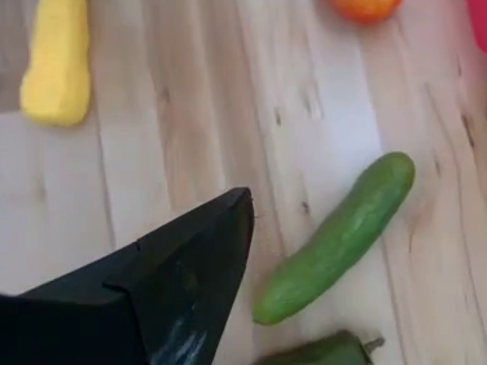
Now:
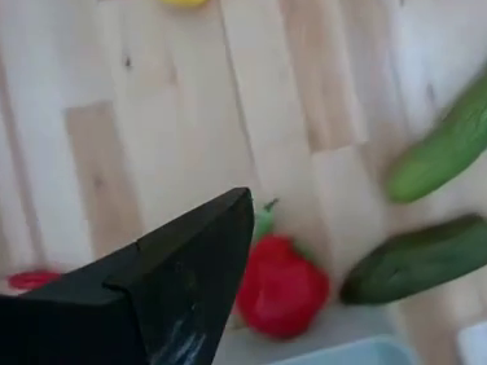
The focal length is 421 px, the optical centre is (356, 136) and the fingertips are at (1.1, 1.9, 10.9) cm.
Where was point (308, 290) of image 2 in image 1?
out of view
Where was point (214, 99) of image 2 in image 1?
[83, 216]
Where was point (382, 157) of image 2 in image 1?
[257, 273]
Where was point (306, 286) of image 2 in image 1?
out of view
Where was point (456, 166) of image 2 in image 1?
[325, 282]
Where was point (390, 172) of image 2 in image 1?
[261, 291]
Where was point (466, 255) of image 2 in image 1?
out of view
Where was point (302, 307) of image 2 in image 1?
out of view
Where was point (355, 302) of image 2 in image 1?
out of view
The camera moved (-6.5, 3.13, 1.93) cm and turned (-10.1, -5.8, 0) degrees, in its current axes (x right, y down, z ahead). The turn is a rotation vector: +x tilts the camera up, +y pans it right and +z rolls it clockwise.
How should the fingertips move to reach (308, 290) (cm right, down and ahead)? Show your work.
Same point in image 1: out of view, so can't triangulate
Depth by eye ≈ 27.0 cm
Right of the camera = (x - centre x) × depth / focal length = (308 - 356) × 27.0 / 421 = -3.1 cm
Down from the camera = (y - centre y) × depth / focal length = (290 - 136) × 27.0 / 421 = 9.9 cm
From the fingertips = (right, down, depth) - fingertips = (-3.1, 9.9, 27.0) - (1.1, 1.9, 10.9) = (-4.2, 8.0, 16.1) cm
Would closing now pinch that exact spot? no
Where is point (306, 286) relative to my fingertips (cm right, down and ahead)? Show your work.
Same point in image 1: out of view, so can't triangulate
Depth by eye ≈ 27.1 cm
Right of the camera = (x - centre x) × depth / focal length = (306 - 356) × 27.1 / 421 = -3.2 cm
Down from the camera = (y - centre y) × depth / focal length = (286 - 136) × 27.1 / 421 = 9.7 cm
From the fingertips = (right, down, depth) - fingertips = (-3.2, 9.7, 27.1) - (1.1, 1.9, 10.9) = (-4.3, 7.8, 16.2) cm
Would closing now pinch that exact spot? no
